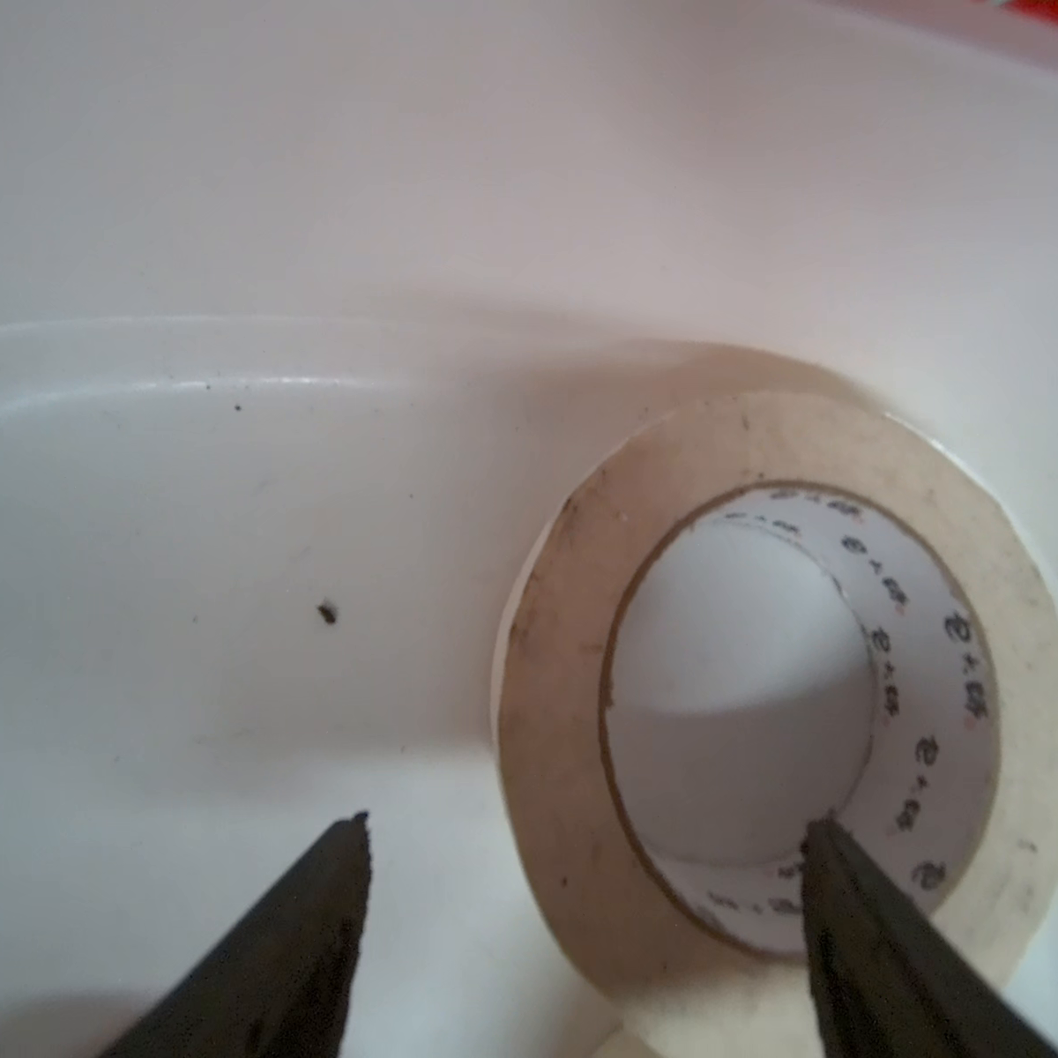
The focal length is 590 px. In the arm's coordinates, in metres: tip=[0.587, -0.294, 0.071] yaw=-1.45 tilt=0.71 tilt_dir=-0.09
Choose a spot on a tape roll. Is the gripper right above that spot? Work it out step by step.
Tape roll: pixel (676, 931)
Going straight down, the gripper lands at: (571, 840)
Offset right in the image ≈ 0.017 m
Offset up in the image ≈ -0.014 m
Image right, in the arm's axes = (cos(yaw), sin(yaw)) = (cos(-1.45), sin(-1.45)) = (0.121, -0.993)
Image up, in the arm's axes = (-sin(yaw), cos(yaw)) = (0.993, 0.121)
Move = offset right × image right + offset up × image up = 0.017 × (0.121, -0.993) + (-0.014) × (0.993, 0.121) = (-0.012, -0.019) m
New position = tip + move = (0.587, -0.294) + (-0.012, -0.019) = (0.575, -0.313) m
Length of the move = √((-0.012)² + (-0.019)²) = 0.022 m
Lined up (within 0.02 m)? 0.022 ≥ 0.02, so no
